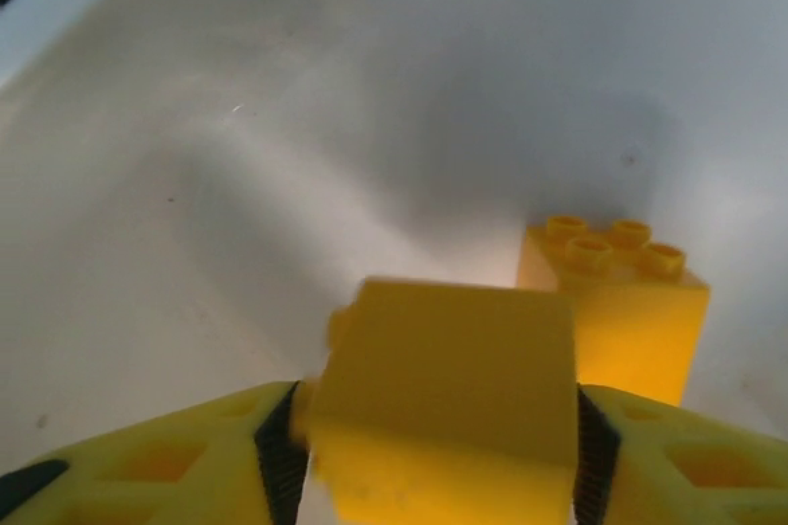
If I flick the white tub at pixel x=269, y=98 sideways toward whichever left-or-right border of the image is closest, does it go right or left?
left
If the camera pans steadily, which direction, left or right, makes the white tub at pixel x=269, y=98 drop out of view soonest?
right
